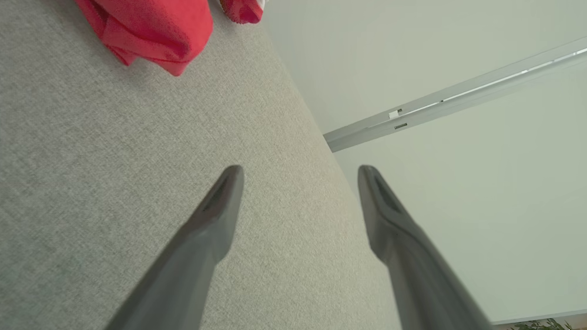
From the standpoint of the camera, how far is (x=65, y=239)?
136 millimetres

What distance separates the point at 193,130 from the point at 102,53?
7.6 cm

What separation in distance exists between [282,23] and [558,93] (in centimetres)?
71.7

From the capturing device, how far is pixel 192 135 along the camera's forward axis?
21.7cm

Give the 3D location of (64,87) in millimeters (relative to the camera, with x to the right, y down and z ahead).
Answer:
(-122, -41, 148)

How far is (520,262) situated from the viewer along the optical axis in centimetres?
104.1

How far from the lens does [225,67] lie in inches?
11.15

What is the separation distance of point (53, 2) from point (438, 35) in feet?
2.433

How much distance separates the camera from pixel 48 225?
0.430 ft

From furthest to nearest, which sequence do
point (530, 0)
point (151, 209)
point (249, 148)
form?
point (530, 0) > point (249, 148) > point (151, 209)

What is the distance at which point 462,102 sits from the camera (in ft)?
2.498

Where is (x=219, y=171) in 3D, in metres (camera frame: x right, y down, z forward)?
(-0.059, 0.005, 0.232)

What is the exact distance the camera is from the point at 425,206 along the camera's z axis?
3.191 ft

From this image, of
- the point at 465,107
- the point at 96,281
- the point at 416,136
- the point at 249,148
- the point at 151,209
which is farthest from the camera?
the point at 416,136

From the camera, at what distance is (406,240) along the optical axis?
2.93 inches

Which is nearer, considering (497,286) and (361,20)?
(361,20)

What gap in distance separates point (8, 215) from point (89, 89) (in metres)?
0.077

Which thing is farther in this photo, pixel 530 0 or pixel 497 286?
pixel 497 286

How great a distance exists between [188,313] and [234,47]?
29.9 centimetres

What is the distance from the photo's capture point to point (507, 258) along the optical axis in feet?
3.413

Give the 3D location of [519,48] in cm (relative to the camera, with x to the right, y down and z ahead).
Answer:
(53.6, -27.6, 66.1)

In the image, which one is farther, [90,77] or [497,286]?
[497,286]

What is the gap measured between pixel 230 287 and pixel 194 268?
0.523 ft
